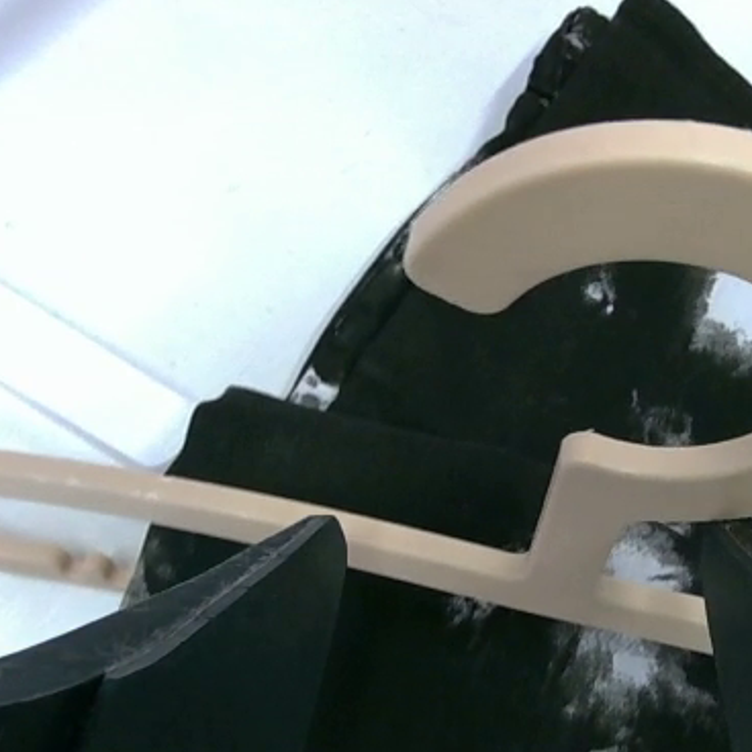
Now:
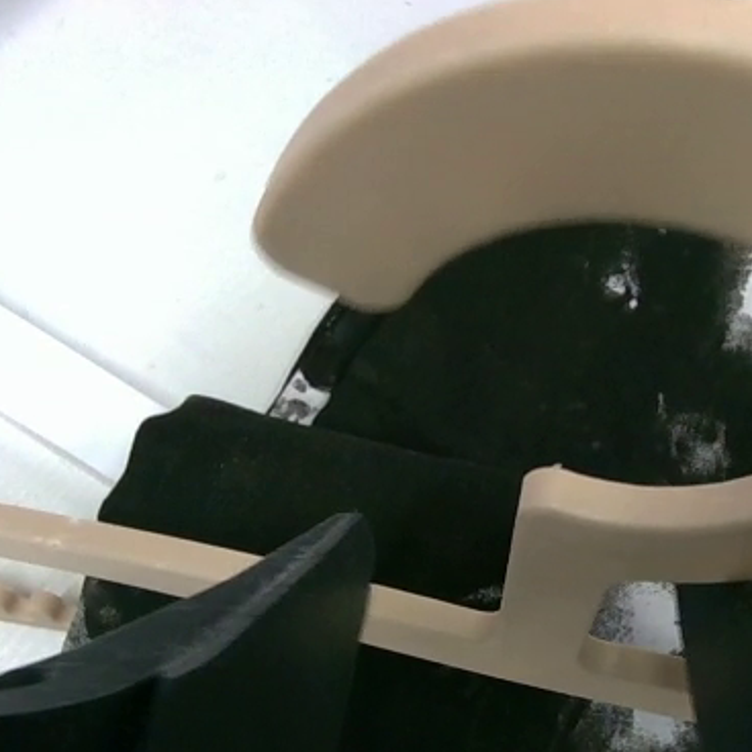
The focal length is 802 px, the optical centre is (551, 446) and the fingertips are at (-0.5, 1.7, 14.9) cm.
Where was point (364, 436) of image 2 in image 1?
[380, 422]
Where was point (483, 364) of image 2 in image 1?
[476, 363]
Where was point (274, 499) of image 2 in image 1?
[312, 469]
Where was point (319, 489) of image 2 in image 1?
[348, 463]
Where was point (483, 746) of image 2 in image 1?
[482, 691]
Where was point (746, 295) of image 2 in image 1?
[711, 302]
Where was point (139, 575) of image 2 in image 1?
[223, 524]
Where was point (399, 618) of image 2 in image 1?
[443, 560]
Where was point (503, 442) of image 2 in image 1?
[495, 432]
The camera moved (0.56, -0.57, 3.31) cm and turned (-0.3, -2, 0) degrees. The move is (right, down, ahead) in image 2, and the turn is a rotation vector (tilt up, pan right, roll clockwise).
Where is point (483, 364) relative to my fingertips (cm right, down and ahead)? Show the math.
Match in image 1: (476, 363)
Lens distortion: small
Without the rotation = (476, 363) rotated by (0.3, 2, 0) degrees = (504, 359)
Disparity in x = 504 - 483 = 21 px
Pixels from centre = 504 - 551 = -47 px
Depth = (focal length * move right - pixels from centre * move ahead) / disparity = (802 * 0.56 - (-47) * 3.31) / 21 = (449.12 - (-155.57)) / 21 = 604.69 / 21 = 28.8 cm
Right of the camera = (x - centre x) * depth / focal length = (483 - 551) * 28.8 / 802 = -2.4 cm
Down from the camera = (y - centre y) * depth / focal length = (364 - 446) * 28.8 / 802 = -2.9 cm
Offset = (right, down, depth) - fingertips = (-2.4, -2.9, 28.8) - (-0.5, 1.7, 14.9) = (-1.9, -4.6, 13.9) cm
Between the fingers? no
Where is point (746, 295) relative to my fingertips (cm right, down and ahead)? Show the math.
Match in image 1: (711, 302)
Lens distortion: small
Without the rotation = (711, 302) rotated by (0.3, 2, 0) degrees = (740, 297)
Disparity in x = 740 - 746 = -6 px, too small to triangulate
Estimated depth: about 31.7 cm
Right of the camera = (x - centre x) * depth / focal length = (746 - 551) * 31.7 / 802 = 7.7 cm
Down from the camera = (y - centre y) * depth / focal length = (295 - 446) * 31.7 / 802 = -6.0 cm
Offset = (right, down, depth) - fingertips = (7.7, -6.0, 31.7) - (-0.5, 1.7, 14.9) = (8.2, -7.7, 16.8) cm
Between the fingers? no
